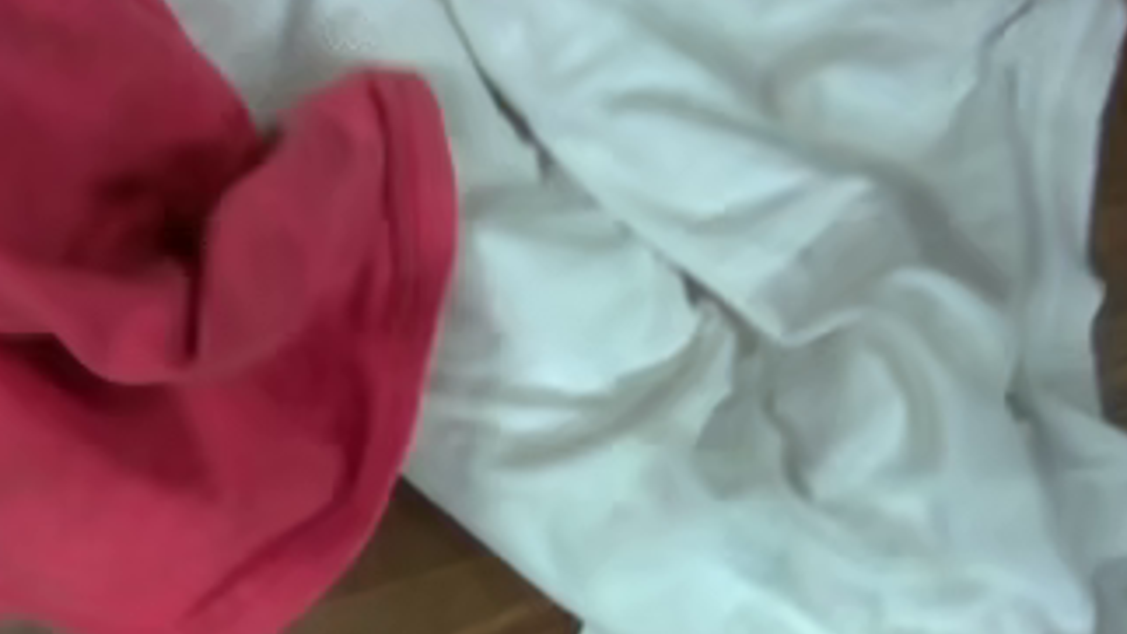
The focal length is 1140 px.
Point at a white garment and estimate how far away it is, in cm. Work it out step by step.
Pixel: (915, 593)
Edge pixels: (437, 499), (1096, 121)
Apparent span = √((1096 − 437)² + (499 − 121)²) = 760 px
True span ≈ 17.6 cm
Distance from the camera = focal length × true span / apparent span = 1140 × 17.6 / 760 = 26.4 cm
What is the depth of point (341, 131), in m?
0.25
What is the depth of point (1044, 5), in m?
0.26
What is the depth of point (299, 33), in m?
0.26
